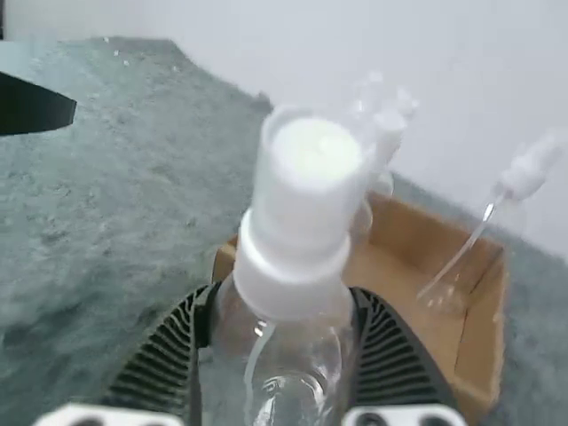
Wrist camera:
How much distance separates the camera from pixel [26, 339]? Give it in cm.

Approximately 21.3 centimetres.

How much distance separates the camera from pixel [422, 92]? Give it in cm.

Approximately 42.9 centimetres.

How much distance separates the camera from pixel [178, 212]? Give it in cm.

Approximately 33.5 centimetres.

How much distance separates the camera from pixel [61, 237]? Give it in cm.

Approximately 27.8 centimetres.

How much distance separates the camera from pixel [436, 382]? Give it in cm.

Approximately 8.5 centimetres.

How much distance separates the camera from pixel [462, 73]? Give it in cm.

Approximately 39.9 centimetres.

